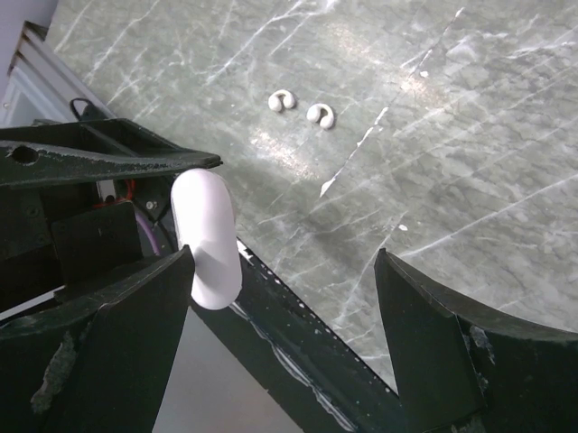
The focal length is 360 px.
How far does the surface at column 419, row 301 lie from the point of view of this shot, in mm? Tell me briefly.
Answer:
It's 94 mm away.
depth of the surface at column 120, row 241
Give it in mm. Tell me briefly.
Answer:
Close to 220 mm.
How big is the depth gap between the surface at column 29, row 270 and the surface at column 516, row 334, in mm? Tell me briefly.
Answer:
Approximately 129 mm.
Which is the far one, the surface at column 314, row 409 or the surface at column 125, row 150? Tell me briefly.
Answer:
the surface at column 314, row 409
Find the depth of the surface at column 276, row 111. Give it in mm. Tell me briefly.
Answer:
Roughly 383 mm.
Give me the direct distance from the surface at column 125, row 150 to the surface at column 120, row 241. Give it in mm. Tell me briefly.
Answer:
Around 71 mm.
